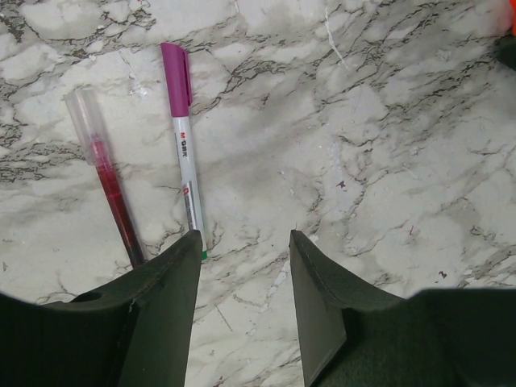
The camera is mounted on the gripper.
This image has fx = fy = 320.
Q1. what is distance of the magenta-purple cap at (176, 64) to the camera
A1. 184 millimeters, roughly.

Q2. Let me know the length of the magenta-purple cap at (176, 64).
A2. I make the magenta-purple cap at (176, 64) about 41 millimeters.

